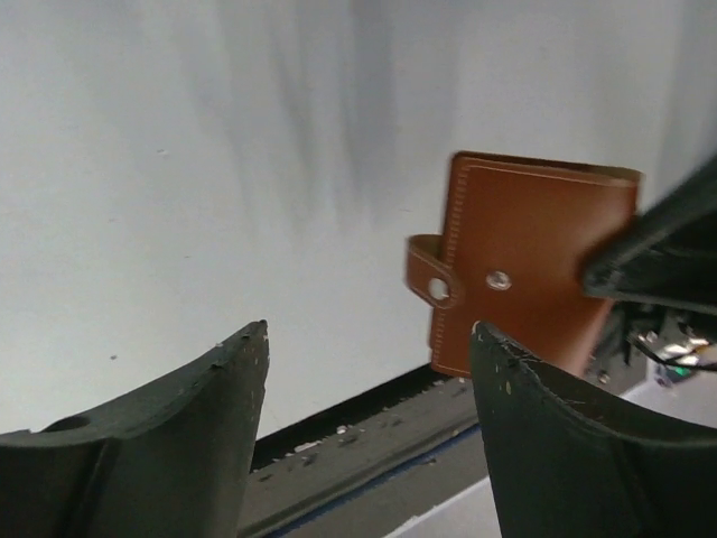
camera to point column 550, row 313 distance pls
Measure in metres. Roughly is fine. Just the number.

0.21

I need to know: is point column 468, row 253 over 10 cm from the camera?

Yes.

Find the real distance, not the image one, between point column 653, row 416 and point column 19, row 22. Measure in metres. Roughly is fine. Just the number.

0.23

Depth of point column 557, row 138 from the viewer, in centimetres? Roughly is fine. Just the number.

31

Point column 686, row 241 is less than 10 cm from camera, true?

No.

